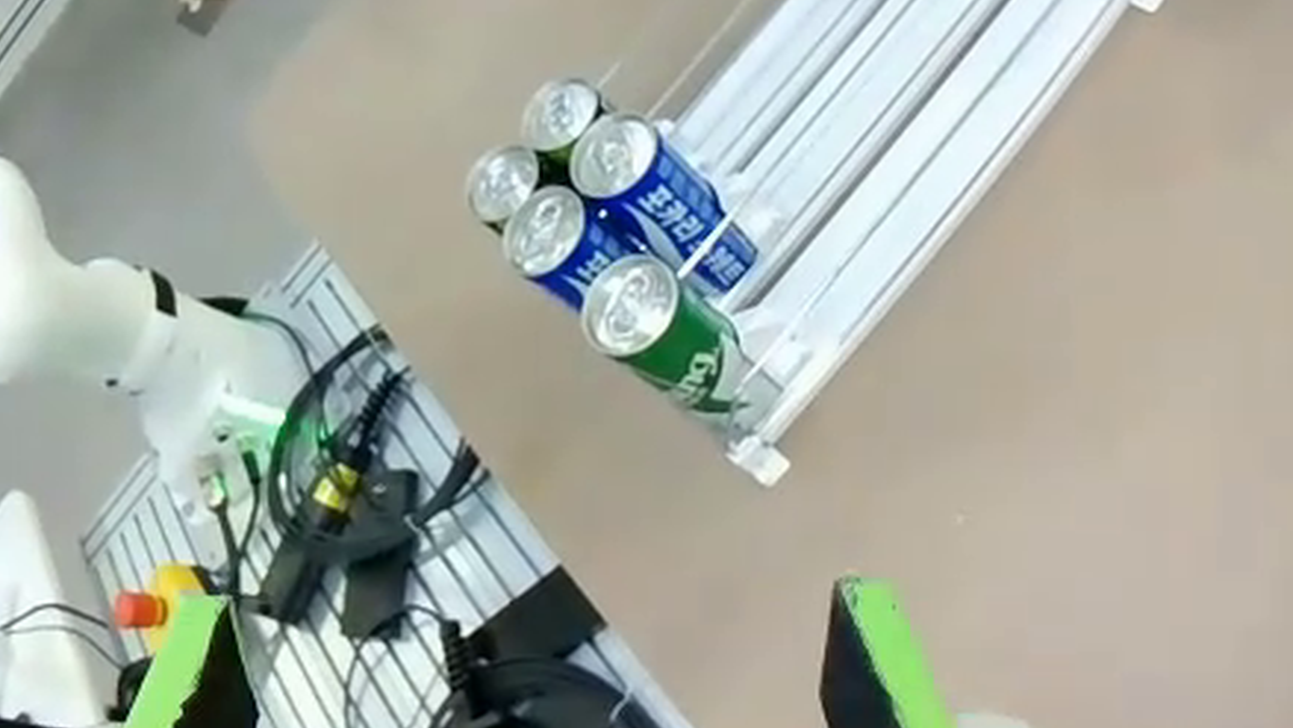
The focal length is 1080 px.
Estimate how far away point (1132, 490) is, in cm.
47.0
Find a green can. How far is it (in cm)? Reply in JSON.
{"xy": [646, 322], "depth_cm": 50.4}
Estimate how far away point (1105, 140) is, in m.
0.549
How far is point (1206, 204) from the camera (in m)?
0.500
